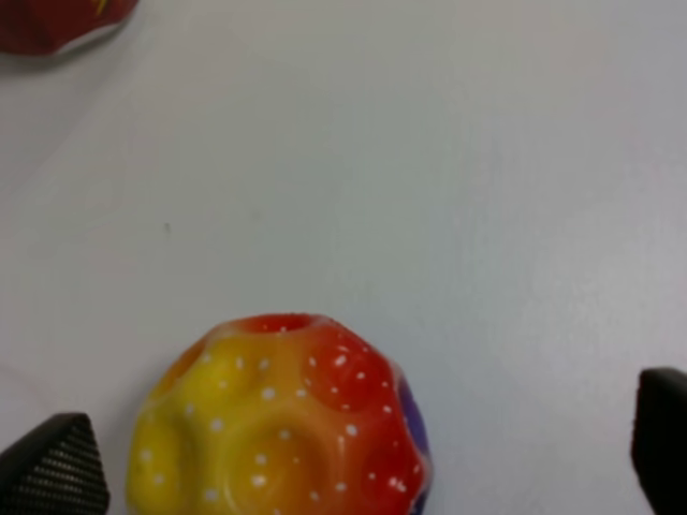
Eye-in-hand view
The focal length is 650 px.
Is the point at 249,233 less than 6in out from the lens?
no

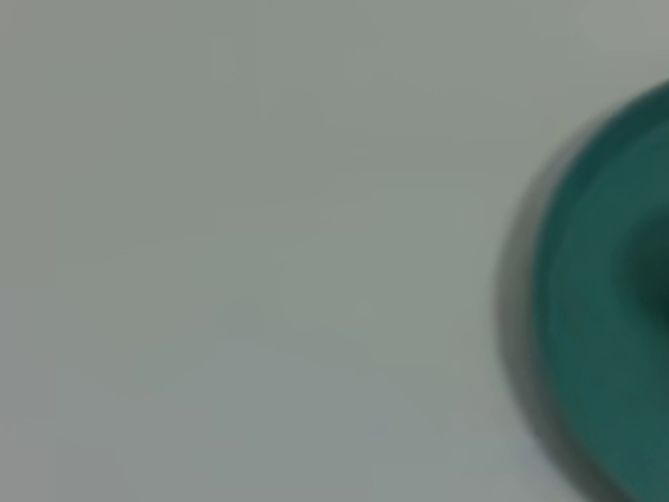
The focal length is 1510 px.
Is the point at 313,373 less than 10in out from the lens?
no

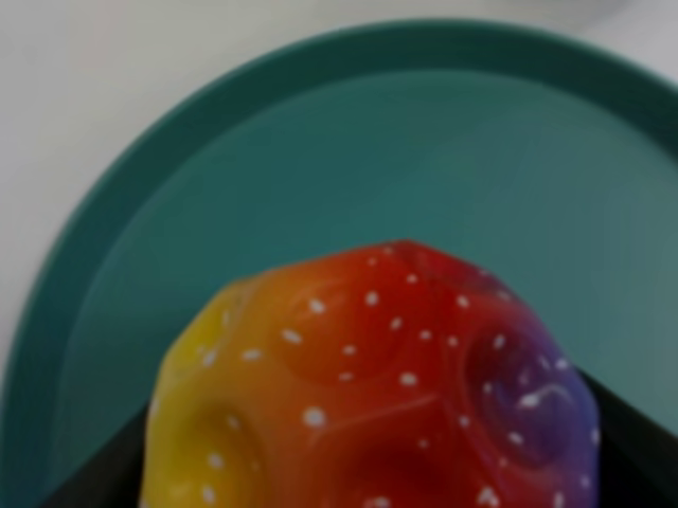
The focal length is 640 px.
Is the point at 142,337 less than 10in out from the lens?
yes

